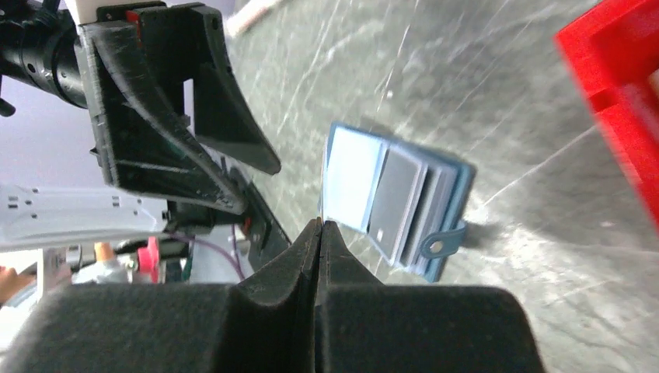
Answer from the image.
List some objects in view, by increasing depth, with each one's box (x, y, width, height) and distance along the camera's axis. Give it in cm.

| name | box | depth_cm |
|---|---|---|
| red box | [556, 0, 103, 229] | 13.0 |
| blue wallet | [319, 122, 156, 160] | 26.9 |

